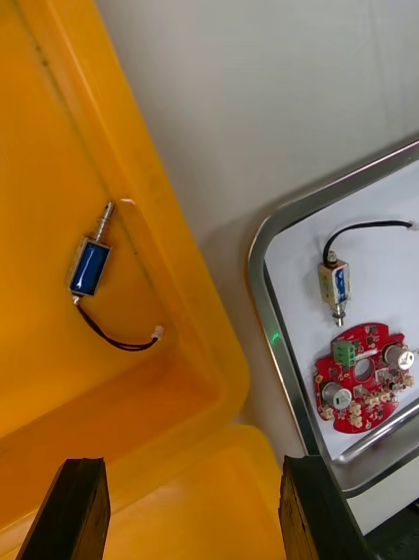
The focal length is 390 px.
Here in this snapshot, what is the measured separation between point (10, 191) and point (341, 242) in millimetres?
213

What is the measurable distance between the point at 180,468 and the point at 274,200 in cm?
16.8

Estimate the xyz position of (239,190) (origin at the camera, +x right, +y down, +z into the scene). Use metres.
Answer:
(0.018, -0.055, 0.245)

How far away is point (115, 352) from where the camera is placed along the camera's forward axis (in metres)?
0.24

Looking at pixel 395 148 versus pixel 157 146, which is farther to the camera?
pixel 395 148

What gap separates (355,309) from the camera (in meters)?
0.30

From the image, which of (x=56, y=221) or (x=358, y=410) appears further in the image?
(x=358, y=410)

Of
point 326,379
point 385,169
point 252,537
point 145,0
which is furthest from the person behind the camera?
point 252,537

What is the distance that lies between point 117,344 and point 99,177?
10.0 cm

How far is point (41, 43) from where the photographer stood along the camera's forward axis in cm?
18.3

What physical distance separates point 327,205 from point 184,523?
26.4cm

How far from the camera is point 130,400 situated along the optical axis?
22.9cm

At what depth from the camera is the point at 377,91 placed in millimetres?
260

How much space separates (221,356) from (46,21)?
156 mm

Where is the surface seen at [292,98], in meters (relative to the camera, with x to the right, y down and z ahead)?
(0.050, -0.110, 0.240)

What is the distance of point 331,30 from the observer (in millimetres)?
237

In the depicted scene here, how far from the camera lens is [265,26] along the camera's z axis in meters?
0.22

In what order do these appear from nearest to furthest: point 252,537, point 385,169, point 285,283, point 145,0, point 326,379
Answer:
point 145,0, point 385,169, point 285,283, point 326,379, point 252,537

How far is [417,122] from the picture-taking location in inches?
10.95

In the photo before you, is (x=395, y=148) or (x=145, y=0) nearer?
(x=145, y=0)

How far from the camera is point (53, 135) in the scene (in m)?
0.20

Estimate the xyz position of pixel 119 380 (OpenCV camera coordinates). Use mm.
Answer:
(-58, 64, 248)

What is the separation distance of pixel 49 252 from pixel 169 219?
8.8 cm
